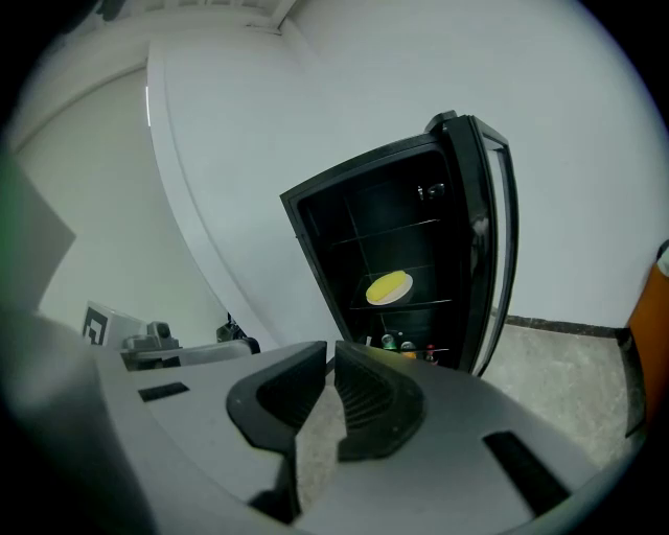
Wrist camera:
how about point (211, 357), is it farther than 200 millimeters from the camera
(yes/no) No.
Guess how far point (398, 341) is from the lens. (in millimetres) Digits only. 704
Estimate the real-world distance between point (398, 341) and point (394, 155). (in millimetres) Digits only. 764
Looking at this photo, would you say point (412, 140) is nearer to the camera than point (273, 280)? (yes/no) Yes.
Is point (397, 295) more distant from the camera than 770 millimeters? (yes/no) No.
